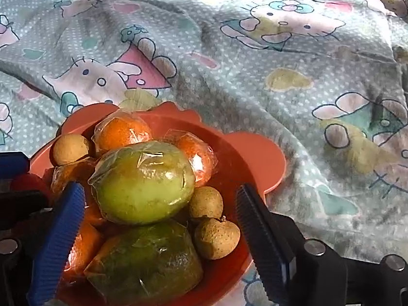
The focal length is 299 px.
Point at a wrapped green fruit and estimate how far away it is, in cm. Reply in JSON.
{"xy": [143, 184], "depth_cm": 12.9}
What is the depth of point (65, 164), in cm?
18.7
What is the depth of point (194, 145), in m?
0.17
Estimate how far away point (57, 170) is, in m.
0.18
